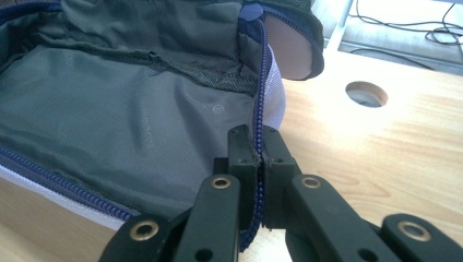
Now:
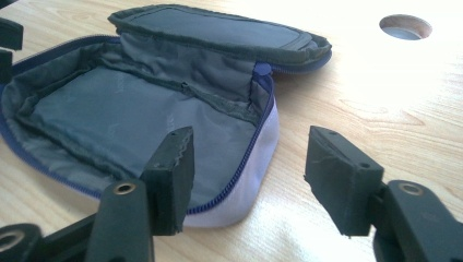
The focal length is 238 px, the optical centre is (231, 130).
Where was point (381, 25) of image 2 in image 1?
[346, 89]
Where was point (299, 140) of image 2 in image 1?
hidden
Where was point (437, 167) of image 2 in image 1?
hidden
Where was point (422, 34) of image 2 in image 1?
[380, 98]
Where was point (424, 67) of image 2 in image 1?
[385, 135]
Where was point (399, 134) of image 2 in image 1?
[370, 207]
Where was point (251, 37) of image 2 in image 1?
hidden
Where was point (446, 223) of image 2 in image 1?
on the gripper
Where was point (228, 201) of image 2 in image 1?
out of view
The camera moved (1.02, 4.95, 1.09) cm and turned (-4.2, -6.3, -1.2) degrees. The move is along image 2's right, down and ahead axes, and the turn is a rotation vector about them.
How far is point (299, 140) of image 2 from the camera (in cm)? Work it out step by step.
In image 1: hidden, so can't triangulate
Depth by eye ≈ 18.1 cm
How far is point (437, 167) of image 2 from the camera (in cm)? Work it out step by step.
In image 1: hidden, so can't triangulate
Depth by eye ≈ 15.9 cm
